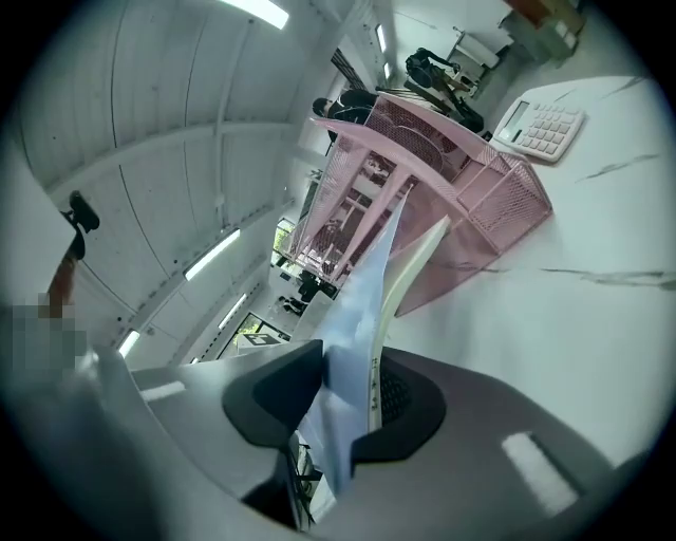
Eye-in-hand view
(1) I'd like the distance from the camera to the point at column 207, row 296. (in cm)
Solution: 284.3cm
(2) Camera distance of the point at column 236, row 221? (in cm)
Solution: 271.5cm
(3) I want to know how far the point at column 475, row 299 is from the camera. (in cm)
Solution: 16.9cm
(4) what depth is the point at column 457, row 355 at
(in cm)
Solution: 15.3cm
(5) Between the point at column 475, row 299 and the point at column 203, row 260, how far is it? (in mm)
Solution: 2699mm
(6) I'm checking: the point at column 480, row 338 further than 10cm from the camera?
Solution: yes
